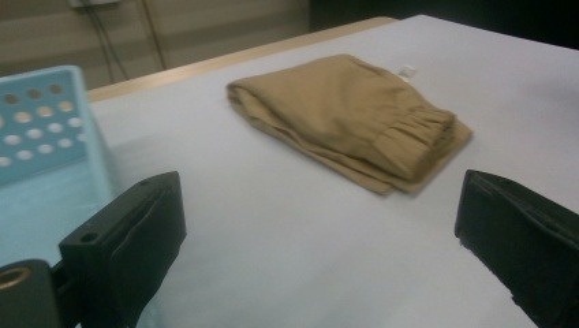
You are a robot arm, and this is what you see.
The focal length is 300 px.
Q1. Find the depth of point 443,43. Give it in centimetres. Just the number.
A1. 48.7

Q2. Need depth of point 180,171 from the camera. Give it in centimetres. Just the number.
A2. 26.5

Q3. Distance of point 161,145 from the lens (centimetres)? Just the number.
A3. 29.4

Q4. Which sits further from the lens, point 10,70 or point 415,103?
A4. point 10,70

Q5. distance camera point 258,252
Give it in centimetres. Just the number.
A5. 20.1

